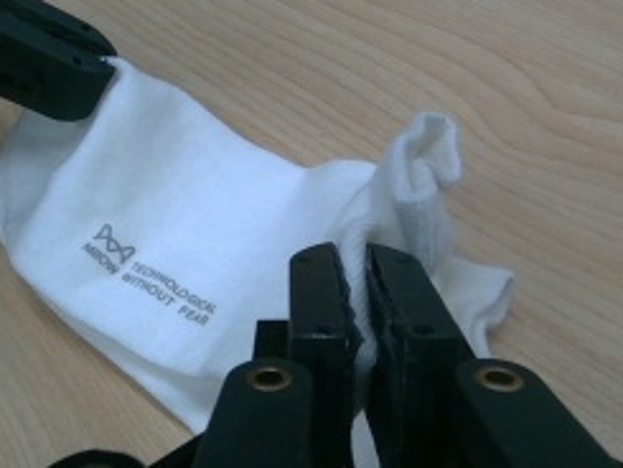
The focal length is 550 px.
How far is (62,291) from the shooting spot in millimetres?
158

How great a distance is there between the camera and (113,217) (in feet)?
0.549

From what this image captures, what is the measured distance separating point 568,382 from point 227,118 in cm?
14.2

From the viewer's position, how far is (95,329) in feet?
0.487

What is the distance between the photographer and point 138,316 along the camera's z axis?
14.9cm

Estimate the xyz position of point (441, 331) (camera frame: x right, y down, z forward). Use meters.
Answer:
(0.018, 0.013, 0.075)

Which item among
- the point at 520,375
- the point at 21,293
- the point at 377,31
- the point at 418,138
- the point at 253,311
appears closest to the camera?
the point at 520,375

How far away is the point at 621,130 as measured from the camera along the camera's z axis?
184 mm

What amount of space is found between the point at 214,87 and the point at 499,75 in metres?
0.107

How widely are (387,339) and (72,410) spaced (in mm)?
106

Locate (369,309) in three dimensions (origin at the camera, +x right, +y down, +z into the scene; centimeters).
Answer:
(1.0, 1.3, 9.2)

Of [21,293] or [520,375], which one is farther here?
[21,293]

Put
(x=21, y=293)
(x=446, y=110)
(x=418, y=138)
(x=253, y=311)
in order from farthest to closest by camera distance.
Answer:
(x=446, y=110) > (x=21, y=293) > (x=253, y=311) > (x=418, y=138)

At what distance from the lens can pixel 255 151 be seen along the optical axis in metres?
0.187

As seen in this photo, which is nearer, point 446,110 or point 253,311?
point 253,311

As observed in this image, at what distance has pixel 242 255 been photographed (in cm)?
16.4

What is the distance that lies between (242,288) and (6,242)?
0.076 metres

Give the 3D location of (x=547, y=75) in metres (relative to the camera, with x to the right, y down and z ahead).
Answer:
(0.085, -0.057, 0.202)

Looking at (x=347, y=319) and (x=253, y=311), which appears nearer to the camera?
(x=347, y=319)

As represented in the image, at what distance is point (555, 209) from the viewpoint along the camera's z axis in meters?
0.169

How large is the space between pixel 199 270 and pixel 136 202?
0.102 ft

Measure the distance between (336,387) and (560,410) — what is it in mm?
29

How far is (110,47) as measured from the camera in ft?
0.572
